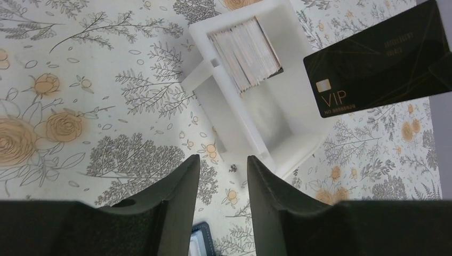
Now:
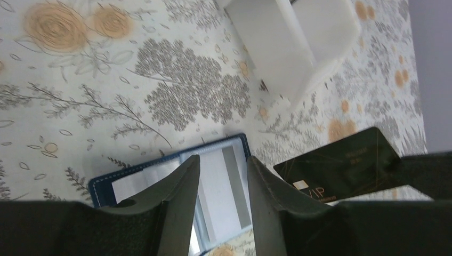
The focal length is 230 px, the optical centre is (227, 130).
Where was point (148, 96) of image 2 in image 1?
[99, 197]
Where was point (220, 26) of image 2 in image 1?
[186, 110]
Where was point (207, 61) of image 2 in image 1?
[169, 150]
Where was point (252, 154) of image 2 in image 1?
[216, 244]
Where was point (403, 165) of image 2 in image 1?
moved
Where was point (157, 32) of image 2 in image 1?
[114, 128]
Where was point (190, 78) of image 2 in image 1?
[148, 170]
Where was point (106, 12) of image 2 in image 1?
[58, 117]
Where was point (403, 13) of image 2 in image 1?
hidden
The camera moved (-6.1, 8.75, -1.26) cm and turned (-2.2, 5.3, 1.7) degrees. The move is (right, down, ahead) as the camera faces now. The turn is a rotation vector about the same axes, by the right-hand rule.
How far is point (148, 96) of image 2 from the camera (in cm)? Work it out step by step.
Same point in image 1: (99, 197)
Lens distortion: small
Without the rotation = (99, 197) rotated by (2.2, -5.3, -1.7) degrees = (73, 195)
Disparity in y = 195 - 96 = 99 px
Pixels from centre = 195 - 130 = 65 px
Depth = (focal length · move down - pixels from centre · move ahead) / disparity = (230 · 8.75 - 65 · (-1.26)) / 99 = (2012.5 - (-81.9)) / 99 = 2094.4 / 99 = 21.2 cm
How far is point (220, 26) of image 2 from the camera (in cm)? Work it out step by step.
Same point in image 1: (186, 110)
Lens distortion: small
Without the rotation = (186, 110) rotated by (2.2, -5.3, -1.7) degrees = (163, 102)
Disparity in y = 102 - 26 = 76 px
Pixels from centre = 102 - 130 = -28 px
Depth = (focal length · move down - pixels from centre · move ahead) / disparity = (230 · 8.75 - (-28) · (-1.26)) / 76 = (2012.5 - 35.28) / 76 = 1977.22 / 76 = 26.0 cm
